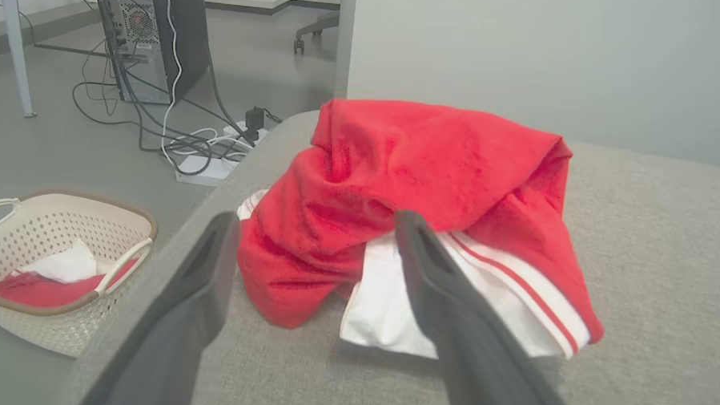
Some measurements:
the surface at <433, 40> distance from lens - 73.1 cm
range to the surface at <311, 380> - 23.6 cm
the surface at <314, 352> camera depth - 24.8 cm
